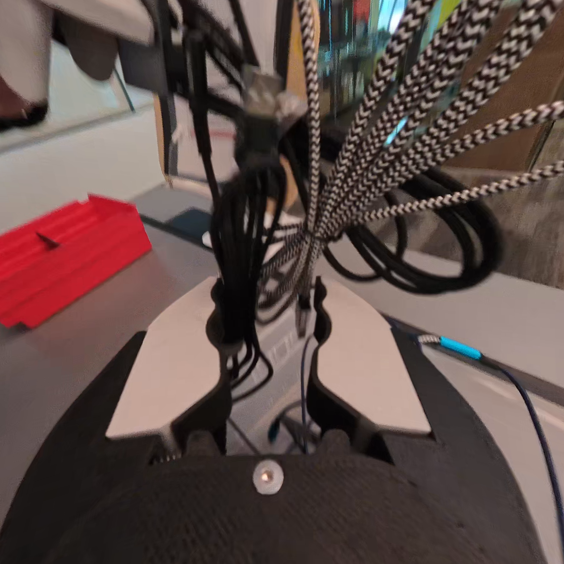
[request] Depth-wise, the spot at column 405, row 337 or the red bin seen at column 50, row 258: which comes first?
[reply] spot at column 405, row 337
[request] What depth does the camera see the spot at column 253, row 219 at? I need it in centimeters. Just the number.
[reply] 9.9
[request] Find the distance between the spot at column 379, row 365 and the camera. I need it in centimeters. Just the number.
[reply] 7.9
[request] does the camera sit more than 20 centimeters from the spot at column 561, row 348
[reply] yes
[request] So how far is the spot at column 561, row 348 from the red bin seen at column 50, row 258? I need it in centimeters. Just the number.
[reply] 71.8
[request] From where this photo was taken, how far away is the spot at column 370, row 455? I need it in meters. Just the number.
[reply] 0.065
